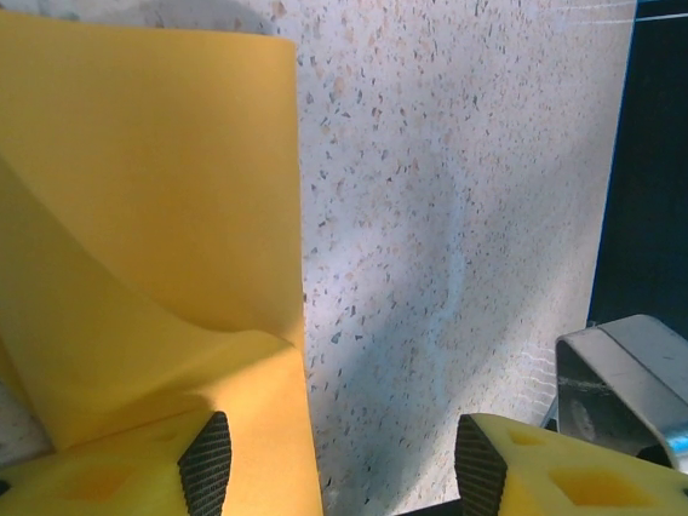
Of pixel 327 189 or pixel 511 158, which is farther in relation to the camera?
pixel 511 158

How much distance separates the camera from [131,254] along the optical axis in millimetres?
76

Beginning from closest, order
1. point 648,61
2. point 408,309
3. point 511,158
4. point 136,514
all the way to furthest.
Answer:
point 136,514 → point 408,309 → point 511,158 → point 648,61

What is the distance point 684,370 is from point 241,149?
0.104m

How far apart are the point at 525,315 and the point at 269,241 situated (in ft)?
0.831

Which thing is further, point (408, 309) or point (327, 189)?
point (408, 309)

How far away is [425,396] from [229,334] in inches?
4.84

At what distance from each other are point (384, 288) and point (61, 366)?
0.100 metres

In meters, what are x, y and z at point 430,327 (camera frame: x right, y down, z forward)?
(0.034, 0.027, 0.187)

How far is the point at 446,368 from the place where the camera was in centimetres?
21.0

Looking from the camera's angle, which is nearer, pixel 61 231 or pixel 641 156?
pixel 61 231

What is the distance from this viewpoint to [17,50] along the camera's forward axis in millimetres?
60

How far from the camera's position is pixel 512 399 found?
12.85 inches

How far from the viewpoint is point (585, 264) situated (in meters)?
0.486

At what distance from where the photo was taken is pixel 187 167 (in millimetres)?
82

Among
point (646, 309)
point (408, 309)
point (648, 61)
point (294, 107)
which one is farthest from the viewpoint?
point (646, 309)

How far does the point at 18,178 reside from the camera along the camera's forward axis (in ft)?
0.200

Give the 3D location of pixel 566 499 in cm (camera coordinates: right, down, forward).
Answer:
(2.9, 3.1, 6.1)

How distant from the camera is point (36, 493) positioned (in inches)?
2.36

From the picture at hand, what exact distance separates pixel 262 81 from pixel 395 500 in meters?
0.170

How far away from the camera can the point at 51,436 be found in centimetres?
7.2

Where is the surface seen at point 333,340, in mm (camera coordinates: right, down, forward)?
(-3, 23, 133)

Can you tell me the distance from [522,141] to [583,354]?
0.153 metres
